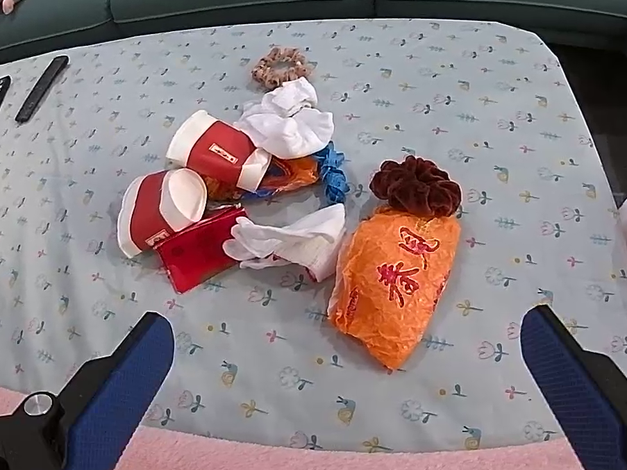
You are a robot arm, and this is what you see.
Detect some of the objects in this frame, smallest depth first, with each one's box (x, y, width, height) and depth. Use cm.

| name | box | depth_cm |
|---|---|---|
| orange plastic bag | [328, 206, 132, 163] | 32.2 |
| red paper cup | [117, 169, 89, 89] | 35.2 |
| brown scrunchie | [370, 156, 91, 62] | 35.8 |
| red packet | [156, 205, 90, 88] | 36.8 |
| red paper cup | [167, 110, 104, 82] | 37.5 |
| blue scrunchie | [312, 142, 38, 61] | 40.9 |
| orange plastic bag | [203, 156, 116, 45] | 42.2 |
| brown scrunchie | [251, 47, 58, 43] | 53.9 |
| black remote control | [15, 56, 54, 67] | 60.7 |

